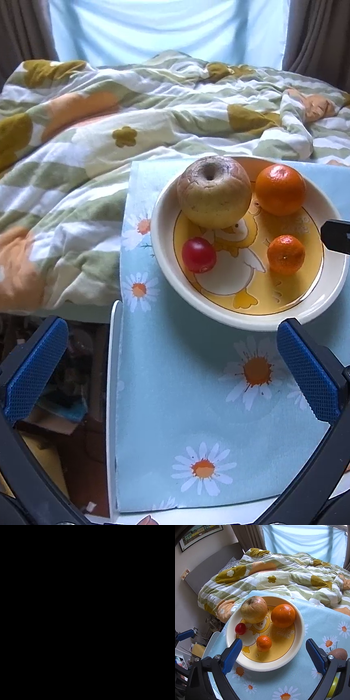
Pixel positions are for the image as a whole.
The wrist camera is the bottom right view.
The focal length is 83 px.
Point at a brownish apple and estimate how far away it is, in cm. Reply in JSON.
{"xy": [253, 609], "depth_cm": 17.9}
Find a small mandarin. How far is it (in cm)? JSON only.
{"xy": [264, 643], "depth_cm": 16.2}
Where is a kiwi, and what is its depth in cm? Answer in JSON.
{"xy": [338, 654], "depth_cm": 12.5}
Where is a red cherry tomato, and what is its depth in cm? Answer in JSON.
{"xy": [240, 628], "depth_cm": 20.3}
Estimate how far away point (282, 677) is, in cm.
15.1
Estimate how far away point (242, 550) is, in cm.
104.8
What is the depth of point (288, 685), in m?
0.138
